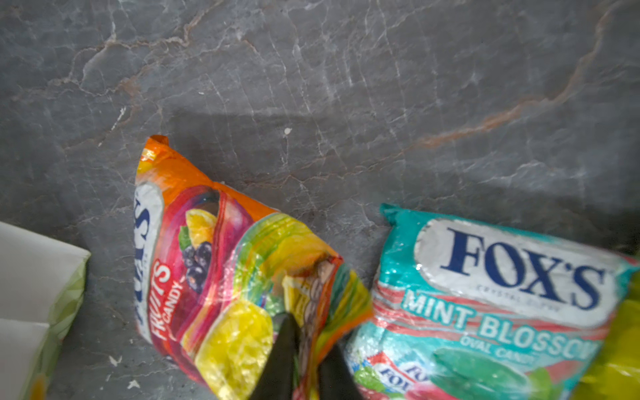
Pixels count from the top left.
[request] The surface at <448, 99> and the surface at <532, 267>: which one is nearer to the camera?
(1) the surface at <448, 99>
(2) the surface at <532, 267>
[reply] 2
[request] The surface at <522, 276> and the surface at <541, 222>: which one is nearer to the camera?
(1) the surface at <522, 276>
(2) the surface at <541, 222>
[reply] 1
[request] How far back from the lens is the surface at <389, 356>?
(1) 4.8 inches
(2) 2.7 inches
(3) 8.4 inches
[reply] 1
[request] The surface at <448, 99> and the surface at <389, 356>: distance?
(1) 2.9 inches
(2) 5.5 inches
(3) 10.2 inches
[reply] 2
[request] Range to the surface at <175, 87>?
(1) 5.6 inches
(2) 1.7 inches
(3) 3.1 inches
(4) 0.9 inches
[reply] 1
[request] Need depth of the surface at <81, 23> from the camera.
(1) 5.6 inches
(2) 9.8 inches
[reply] 1
[request] Not the pixel distance, the real one: how far is the surface at <541, 222> from the surface at <522, 276>?
(1) 2.0 inches
(2) 1.0 inches
[reply] 1
